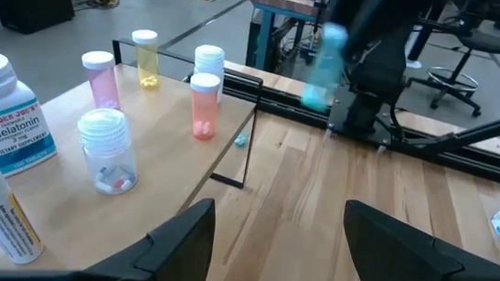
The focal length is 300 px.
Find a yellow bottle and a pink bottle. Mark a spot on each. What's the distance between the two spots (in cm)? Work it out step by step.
Yellow bottle: at (145, 58), depth ≈ 34.2 cm
Pink bottle: at (100, 80), depth ≈ 28.2 cm
Gap across the image ≈ 4.7 cm
Depth gap = 34.2 - 28.2 = 6.0 cm
Straight-line distance = √(gap across the image² + depth gap²) = √(4.7² + 6.0²) = 7.6 cm
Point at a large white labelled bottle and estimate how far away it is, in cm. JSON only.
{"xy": [0, 115], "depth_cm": 20.5}
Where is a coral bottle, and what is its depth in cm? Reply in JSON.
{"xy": [204, 105], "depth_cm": 27.5}
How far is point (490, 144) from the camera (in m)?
0.646
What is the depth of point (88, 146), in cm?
20.4
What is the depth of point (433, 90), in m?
2.889
